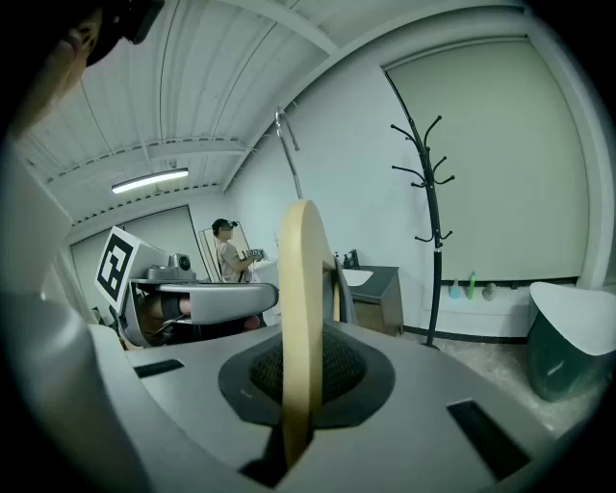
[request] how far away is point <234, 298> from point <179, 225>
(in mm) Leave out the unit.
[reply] 4239
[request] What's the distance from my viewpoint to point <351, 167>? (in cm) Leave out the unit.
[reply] 123.0
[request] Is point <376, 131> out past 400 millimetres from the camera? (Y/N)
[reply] Y
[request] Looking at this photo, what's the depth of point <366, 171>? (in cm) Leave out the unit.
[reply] 115.1
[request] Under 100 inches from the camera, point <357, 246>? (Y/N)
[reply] Y
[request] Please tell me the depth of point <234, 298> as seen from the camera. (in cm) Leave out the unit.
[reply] 10.9
